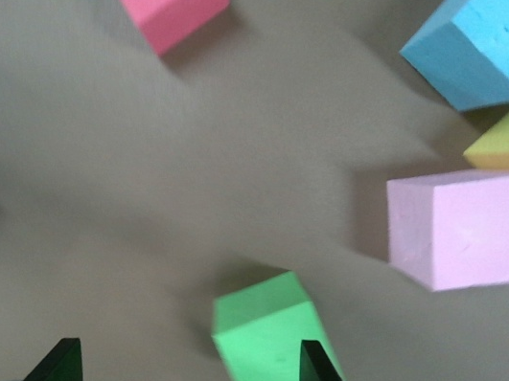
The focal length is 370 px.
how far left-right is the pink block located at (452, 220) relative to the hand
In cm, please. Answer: Roughly 14.6cm right for the pink block located at (452, 220).
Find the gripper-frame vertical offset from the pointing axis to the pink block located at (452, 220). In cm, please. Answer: The up/down move of the end effector in its own frame that lines it up with the pink block located at (452, 220) is 5.8cm up.
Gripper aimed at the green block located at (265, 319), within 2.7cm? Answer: no
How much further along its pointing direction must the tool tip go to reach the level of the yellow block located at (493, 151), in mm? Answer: 77mm ahead.
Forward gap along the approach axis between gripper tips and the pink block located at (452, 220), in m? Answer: 0.051m ahead.
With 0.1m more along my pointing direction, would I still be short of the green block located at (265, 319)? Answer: no
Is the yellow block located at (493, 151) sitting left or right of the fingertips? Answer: Right, no doubt.
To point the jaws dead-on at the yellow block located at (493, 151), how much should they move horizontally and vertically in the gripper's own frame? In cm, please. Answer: The sideways and vertical offset from the gripper's axis to the yellow block located at (493, 151) is 18.6cm right and 9.9cm up.
